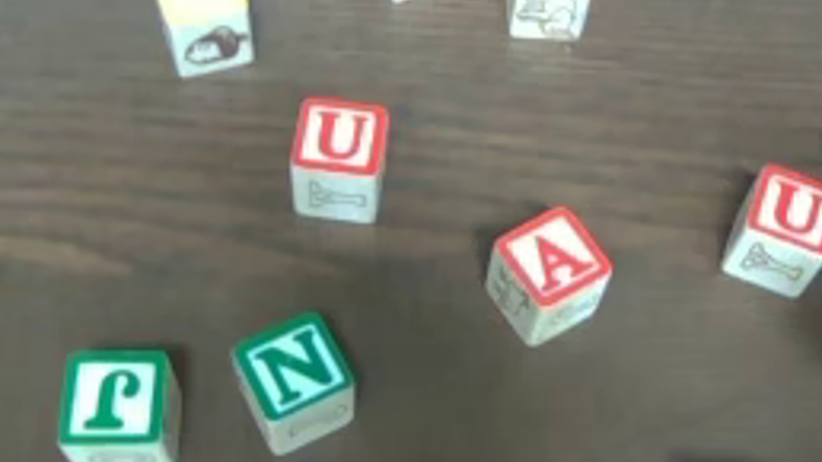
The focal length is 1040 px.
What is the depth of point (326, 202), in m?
0.366
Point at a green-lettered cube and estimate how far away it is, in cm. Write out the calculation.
Position in the image: (297, 383)
Edge pixels: (274, 330), (322, 434)
Span in the image = √((322 - 274)² + (434 - 330)²) = 115 px
Physical span ≈ 3.6 cm
Depth = focal length × physical span / span in the image = 1040 × 3.6 / 115 = 32.6 cm
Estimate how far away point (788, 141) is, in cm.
40.8
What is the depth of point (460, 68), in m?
0.412
